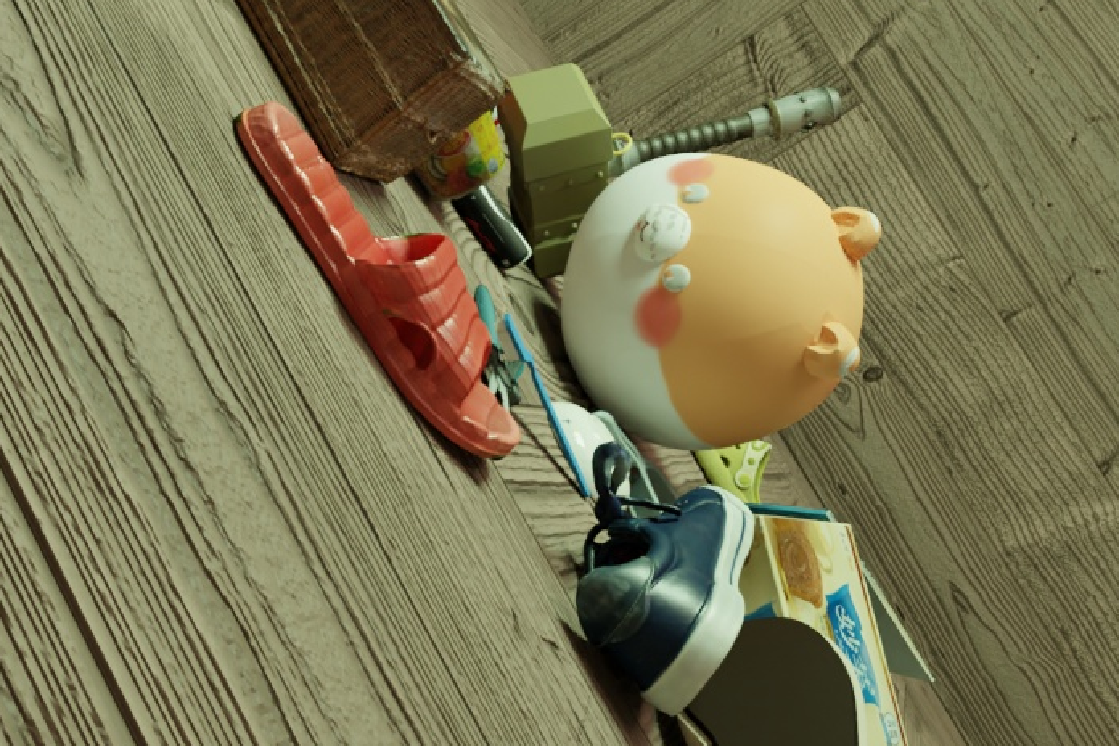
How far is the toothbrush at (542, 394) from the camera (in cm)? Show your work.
Edge pixels: (504, 313), (590, 497)
Physical size across the line of sight ~ 14.2 cm
Size in pixels = sqrt((590 - 504)**2 + (497 - 313)**2) = 203 px
Focal length ~ 1480 px
Depth = focal length * physical size / size in pixels = 1480 * 14.2 / 203 = 103.5 cm
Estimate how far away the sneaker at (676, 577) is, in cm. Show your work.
Edge pixels: (699, 486), (669, 715)
Physical size across the line of sight ~ 15.0 cm
Size in pixels = sqrt((699 - 669)**2 + (715 - 486)**2) = 231 px
Depth = focal length * physical size / size in pixels = 1480 * 15.0 / 231 = 96.1 cm
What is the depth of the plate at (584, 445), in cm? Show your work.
Edge pixels: (561, 400), (595, 499)
Physical size across the line of sight ~ 8.1 cm
Size in pixels = sqrt((595 - 561)**2 + (499 - 400)**2) = 105 px
Depth = focal length * physical size / size in pixels = 1480 * 8.1 / 105 = 114.2 cm
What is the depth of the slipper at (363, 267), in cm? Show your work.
Edge pixels: (279, 103), (504, 456)
Physical size across the line of sight ~ 23.8 cm
Size in pixels = sqrt((504 - 279)**2 + (456 - 103)**2) = 419 px
Depth = focal length * physical size / size in pixels = 1480 * 23.8 / 419 = 84.1 cm
